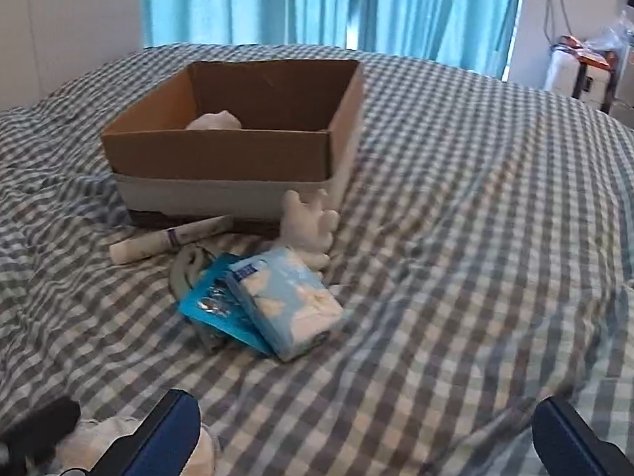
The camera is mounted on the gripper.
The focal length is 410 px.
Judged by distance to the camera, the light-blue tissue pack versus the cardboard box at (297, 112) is closer.
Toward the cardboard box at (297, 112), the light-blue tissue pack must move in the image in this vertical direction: up.
